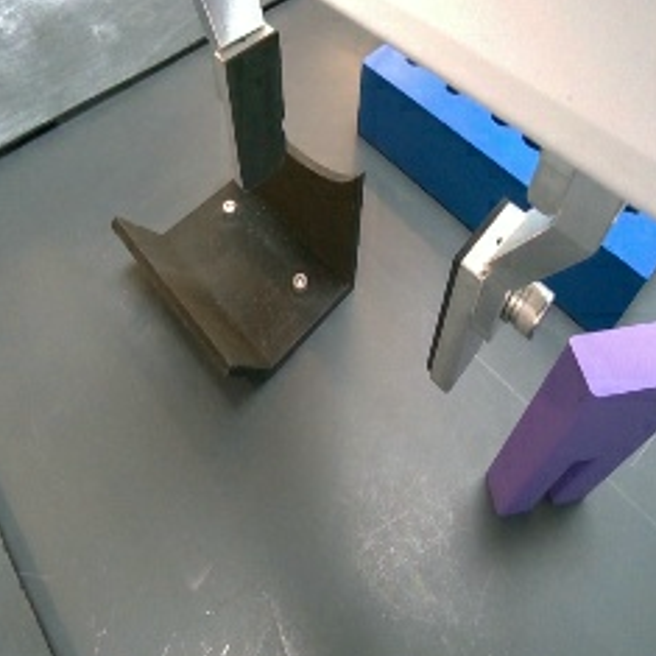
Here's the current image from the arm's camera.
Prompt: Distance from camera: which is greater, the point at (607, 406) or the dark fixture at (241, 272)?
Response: The dark fixture at (241, 272)

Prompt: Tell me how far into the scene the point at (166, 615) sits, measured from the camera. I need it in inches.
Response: 8.2 inches

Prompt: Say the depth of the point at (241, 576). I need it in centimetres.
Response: 21.7 centimetres

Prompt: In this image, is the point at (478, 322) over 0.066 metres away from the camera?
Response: Yes

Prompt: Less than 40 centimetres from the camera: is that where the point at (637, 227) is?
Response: Yes

